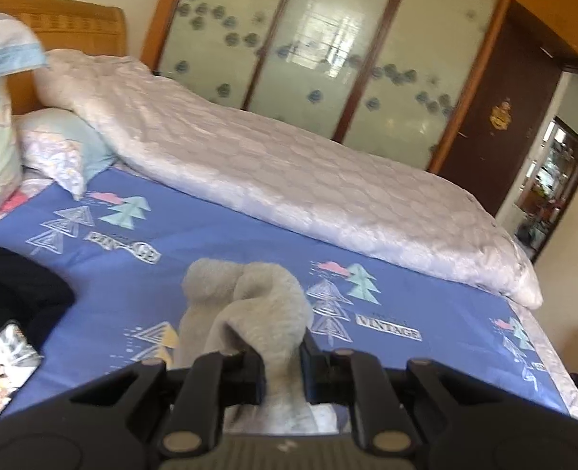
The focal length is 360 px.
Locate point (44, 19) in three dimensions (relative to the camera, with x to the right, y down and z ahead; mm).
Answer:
(-798, -724, 792)

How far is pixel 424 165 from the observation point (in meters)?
2.283

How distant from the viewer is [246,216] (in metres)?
0.916

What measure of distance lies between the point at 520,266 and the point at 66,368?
128.2cm

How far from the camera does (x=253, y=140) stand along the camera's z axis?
4.133ft

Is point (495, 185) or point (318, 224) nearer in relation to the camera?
point (318, 224)

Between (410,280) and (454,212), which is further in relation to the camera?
(454,212)

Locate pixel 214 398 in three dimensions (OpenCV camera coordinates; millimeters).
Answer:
(-17, 37, 73)

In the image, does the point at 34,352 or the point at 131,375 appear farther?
the point at 34,352

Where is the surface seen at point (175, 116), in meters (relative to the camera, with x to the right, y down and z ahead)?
(-0.411, -0.435, 1.197)

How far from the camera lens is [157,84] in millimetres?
1398

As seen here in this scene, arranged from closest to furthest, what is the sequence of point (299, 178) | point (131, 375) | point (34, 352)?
point (131, 375), point (34, 352), point (299, 178)

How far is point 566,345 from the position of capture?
1504mm

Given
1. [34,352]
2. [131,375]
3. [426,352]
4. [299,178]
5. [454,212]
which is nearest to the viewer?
[131,375]

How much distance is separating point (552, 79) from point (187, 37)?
111.17 inches

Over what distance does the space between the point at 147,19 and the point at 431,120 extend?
191.8 cm

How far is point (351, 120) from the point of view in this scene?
2.177 metres

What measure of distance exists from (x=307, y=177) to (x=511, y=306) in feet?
2.715

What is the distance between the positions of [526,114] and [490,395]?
3.074 meters

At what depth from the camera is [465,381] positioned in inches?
3.01

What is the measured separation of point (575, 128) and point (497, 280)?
8.345 feet

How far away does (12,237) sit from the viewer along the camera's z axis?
0.520 m

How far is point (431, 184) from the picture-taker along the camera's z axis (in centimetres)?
145.8
